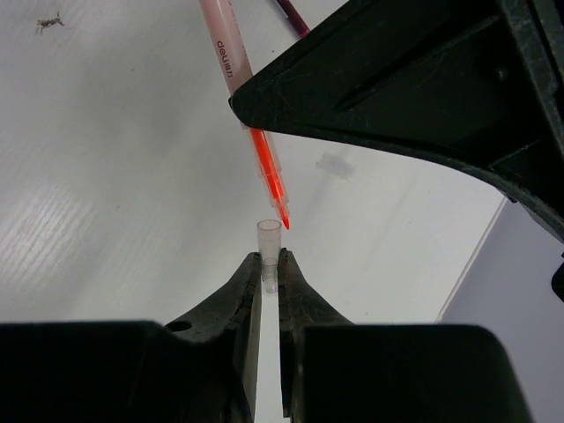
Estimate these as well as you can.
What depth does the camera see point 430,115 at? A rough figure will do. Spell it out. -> eleven centimetres
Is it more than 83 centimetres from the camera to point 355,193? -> no
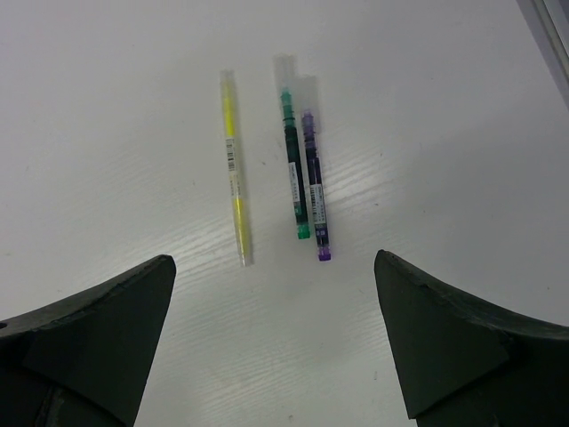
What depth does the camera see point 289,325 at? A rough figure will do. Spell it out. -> twenty-seven centimetres
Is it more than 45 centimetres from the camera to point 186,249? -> no
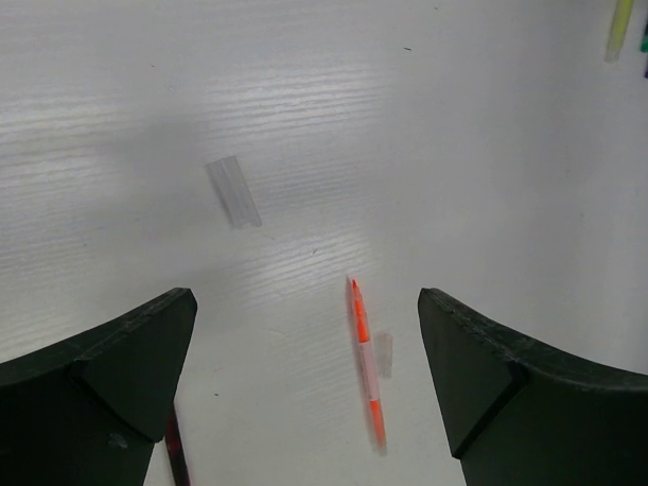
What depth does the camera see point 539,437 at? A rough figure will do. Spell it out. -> seven centimetres
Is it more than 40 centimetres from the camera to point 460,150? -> no
